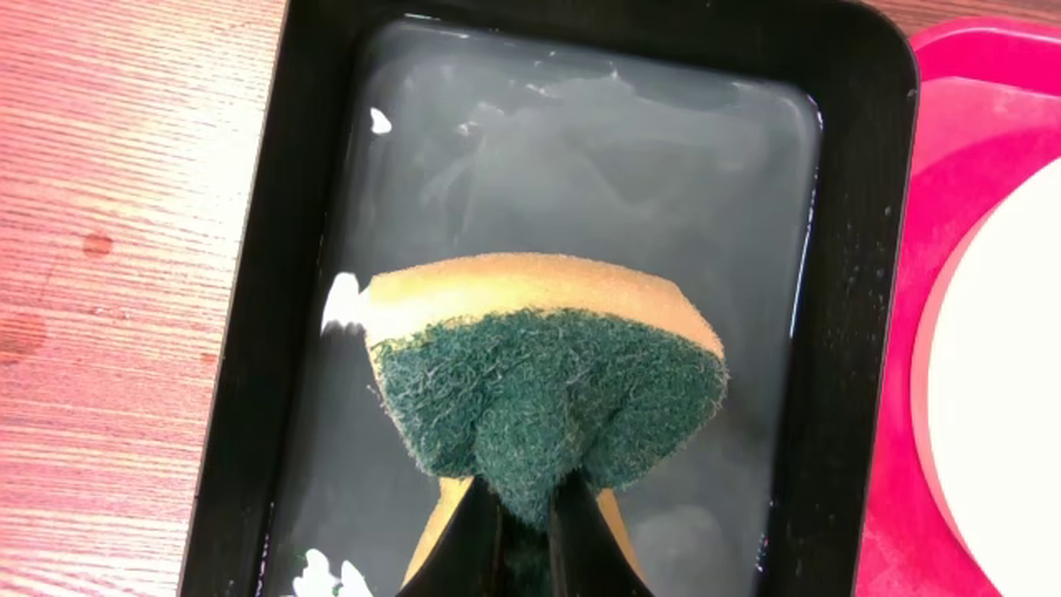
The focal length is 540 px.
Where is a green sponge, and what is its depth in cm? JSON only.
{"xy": [532, 392], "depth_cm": 8.1}
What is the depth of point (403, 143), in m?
0.191
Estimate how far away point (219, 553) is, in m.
0.156
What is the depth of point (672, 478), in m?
0.188
